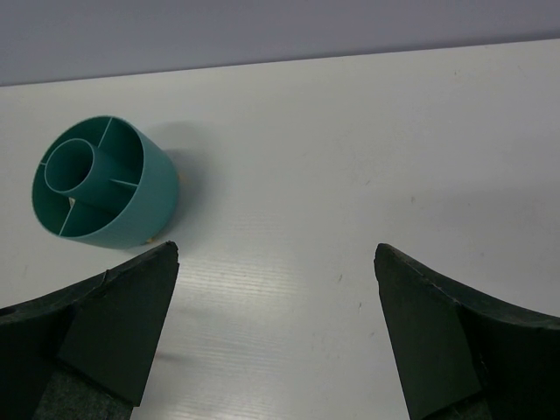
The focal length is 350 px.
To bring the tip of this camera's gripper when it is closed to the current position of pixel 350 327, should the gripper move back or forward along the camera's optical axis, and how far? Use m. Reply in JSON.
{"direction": "forward", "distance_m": 0.211}

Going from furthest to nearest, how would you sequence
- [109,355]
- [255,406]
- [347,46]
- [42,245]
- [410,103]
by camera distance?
1. [42,245]
2. [347,46]
3. [410,103]
4. [255,406]
5. [109,355]

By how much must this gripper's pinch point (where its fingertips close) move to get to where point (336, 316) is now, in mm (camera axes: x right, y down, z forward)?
(58, 97, 217)

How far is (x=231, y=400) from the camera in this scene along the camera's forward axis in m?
0.36

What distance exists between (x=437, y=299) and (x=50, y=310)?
92 millimetres

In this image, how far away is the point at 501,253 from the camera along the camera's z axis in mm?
348

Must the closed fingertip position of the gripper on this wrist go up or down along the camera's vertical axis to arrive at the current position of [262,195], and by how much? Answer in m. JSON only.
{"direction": "up", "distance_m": 0.034}

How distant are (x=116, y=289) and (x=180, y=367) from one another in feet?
1.10

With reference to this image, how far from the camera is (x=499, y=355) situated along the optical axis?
6.1 cm

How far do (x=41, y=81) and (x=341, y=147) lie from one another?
1.759 feet

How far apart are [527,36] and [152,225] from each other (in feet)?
1.64

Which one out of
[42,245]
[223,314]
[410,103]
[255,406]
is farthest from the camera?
[42,245]

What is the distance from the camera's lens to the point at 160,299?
0.13 m

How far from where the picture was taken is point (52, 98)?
567 mm

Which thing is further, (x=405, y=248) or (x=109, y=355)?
(x=405, y=248)

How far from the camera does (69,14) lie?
440mm

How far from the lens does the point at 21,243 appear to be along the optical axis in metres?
0.49

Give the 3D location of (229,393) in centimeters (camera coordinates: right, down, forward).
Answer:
(-6.1, 19.9, 36.7)

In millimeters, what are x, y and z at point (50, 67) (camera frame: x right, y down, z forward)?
(-382, -226, 549)

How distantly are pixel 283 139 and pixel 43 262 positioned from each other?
37.4 centimetres

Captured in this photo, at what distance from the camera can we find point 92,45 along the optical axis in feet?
1.61

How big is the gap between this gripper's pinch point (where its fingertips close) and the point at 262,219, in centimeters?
27.1

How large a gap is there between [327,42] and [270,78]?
0.09m

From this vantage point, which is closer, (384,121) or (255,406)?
(255,406)

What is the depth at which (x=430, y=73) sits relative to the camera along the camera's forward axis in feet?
1.40

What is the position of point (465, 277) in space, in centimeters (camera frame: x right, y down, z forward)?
(18.2, 7.2, 34.9)
